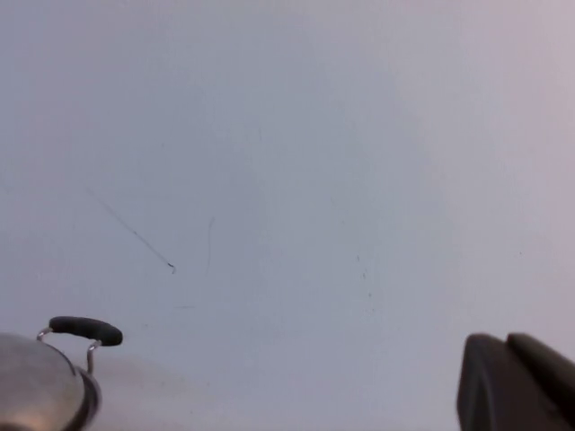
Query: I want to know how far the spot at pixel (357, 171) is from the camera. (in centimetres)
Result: about 59.1 cm
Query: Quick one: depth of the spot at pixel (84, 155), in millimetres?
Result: about 556 mm
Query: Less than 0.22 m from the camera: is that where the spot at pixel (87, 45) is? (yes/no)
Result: no
